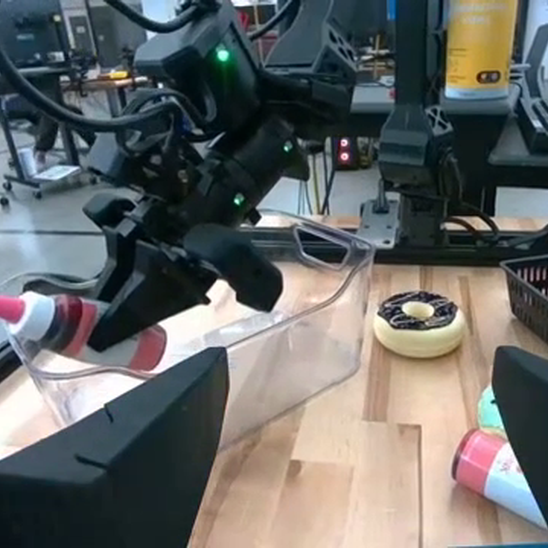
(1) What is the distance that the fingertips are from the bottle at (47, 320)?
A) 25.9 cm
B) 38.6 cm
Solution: A) 25.9 cm
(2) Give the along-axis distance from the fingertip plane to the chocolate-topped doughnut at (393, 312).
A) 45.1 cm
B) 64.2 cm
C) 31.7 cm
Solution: C) 31.7 cm
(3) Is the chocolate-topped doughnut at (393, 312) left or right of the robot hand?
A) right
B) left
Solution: A) right
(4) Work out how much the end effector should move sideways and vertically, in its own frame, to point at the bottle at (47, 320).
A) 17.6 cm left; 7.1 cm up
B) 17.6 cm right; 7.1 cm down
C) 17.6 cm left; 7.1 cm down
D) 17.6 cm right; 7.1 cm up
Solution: C) 17.6 cm left; 7.1 cm down
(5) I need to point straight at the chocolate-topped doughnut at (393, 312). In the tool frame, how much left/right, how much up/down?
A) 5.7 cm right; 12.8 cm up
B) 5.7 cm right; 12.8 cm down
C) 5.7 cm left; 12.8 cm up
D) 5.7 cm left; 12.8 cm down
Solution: B) 5.7 cm right; 12.8 cm down
